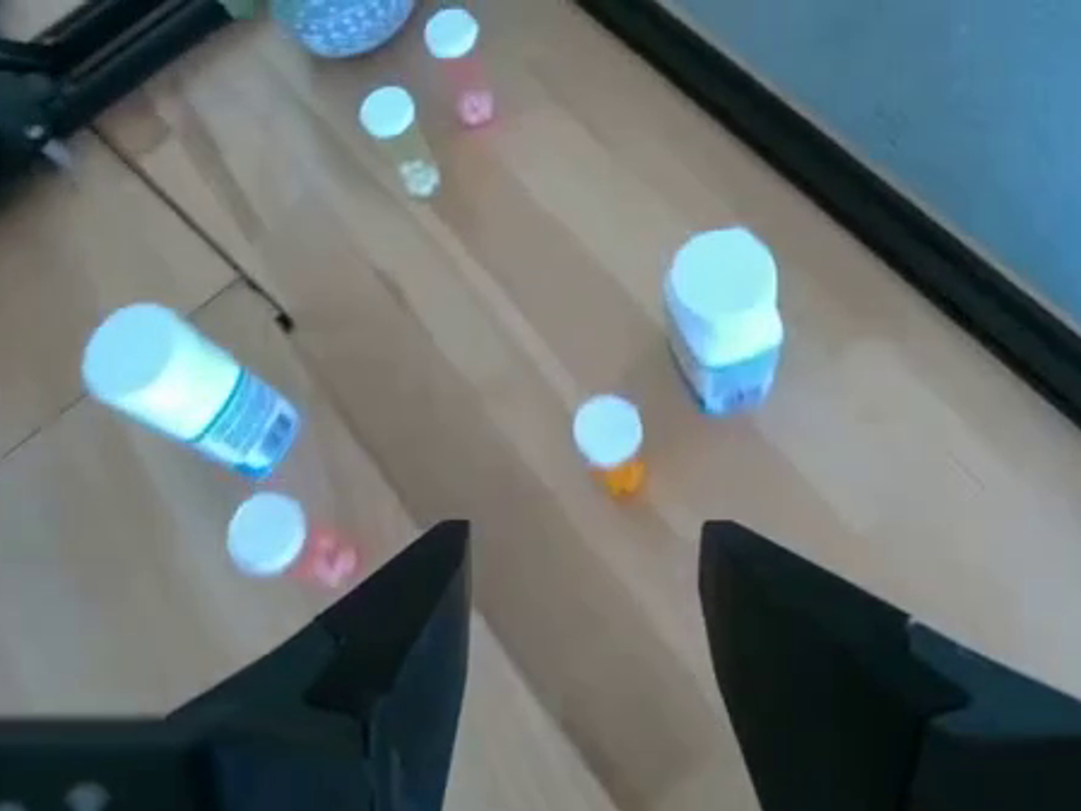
Measured in real life, the narrower of the small white-capped bottle located at (723, 277) and the white cap located at (605, 429) is the white cap.
In this photo, the way the small pink bottle located at (470, 80) must go, left or right, to reach the small white-capped bottle located at (723, 277) is right.
the depth move for the small pink bottle located at (470, 80) to reach the small white-capped bottle located at (723, 277), relative to the camera, is closer
Considering only the image's vertical axis, the way the small pink bottle located at (470, 80) lies from the small white-capped bottle located at (723, 277) is up.
Along the image's vertical axis, the white cap located at (605, 429) is displaced from the small pink bottle located at (470, 80) in this direction: down.
